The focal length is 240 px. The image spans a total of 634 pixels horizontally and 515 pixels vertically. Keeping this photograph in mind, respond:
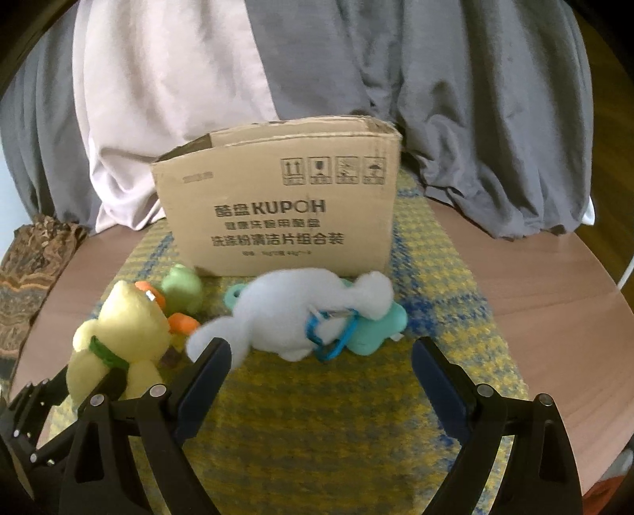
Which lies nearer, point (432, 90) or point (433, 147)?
point (432, 90)

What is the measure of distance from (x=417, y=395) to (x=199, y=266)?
26.3cm

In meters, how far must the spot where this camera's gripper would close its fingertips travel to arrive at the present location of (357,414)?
0.080

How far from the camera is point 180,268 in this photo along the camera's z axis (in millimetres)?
218

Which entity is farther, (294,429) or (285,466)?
(294,429)

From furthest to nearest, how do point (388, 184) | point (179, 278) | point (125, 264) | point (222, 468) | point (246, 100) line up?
point (246, 100) → point (125, 264) → point (179, 278) → point (388, 184) → point (222, 468)

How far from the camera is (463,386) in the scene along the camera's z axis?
67 mm

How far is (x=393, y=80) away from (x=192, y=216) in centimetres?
41.5

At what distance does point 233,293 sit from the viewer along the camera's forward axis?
0.241 m

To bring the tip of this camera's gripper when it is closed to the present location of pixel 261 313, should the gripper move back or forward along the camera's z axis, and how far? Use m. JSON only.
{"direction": "forward", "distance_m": 0.022}

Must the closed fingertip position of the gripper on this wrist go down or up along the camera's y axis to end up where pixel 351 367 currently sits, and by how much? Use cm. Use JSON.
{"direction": "down", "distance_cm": 4.1}

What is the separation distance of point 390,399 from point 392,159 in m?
0.186

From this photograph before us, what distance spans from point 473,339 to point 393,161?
0.175 metres

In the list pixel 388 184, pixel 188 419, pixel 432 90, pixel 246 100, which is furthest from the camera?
pixel 246 100

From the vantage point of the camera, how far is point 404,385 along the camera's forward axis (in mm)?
172

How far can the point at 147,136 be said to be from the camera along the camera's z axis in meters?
0.315

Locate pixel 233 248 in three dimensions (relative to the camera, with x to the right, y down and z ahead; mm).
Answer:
(-91, -25, 243)

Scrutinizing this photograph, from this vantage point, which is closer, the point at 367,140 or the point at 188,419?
the point at 188,419

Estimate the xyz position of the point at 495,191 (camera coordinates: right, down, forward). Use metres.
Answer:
(0.296, -0.137, 0.322)

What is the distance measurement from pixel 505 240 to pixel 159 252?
56.1cm

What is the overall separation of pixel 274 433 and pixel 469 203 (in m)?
0.420

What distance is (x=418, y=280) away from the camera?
256 mm

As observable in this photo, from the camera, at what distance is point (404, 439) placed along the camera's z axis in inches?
5.47

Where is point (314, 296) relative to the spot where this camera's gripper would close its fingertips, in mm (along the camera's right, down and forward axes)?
(-5, -21, 28)

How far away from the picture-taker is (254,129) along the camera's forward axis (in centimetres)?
28.3

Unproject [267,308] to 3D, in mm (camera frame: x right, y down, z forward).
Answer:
(-34, 23, 152)

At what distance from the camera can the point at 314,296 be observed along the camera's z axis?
158 millimetres
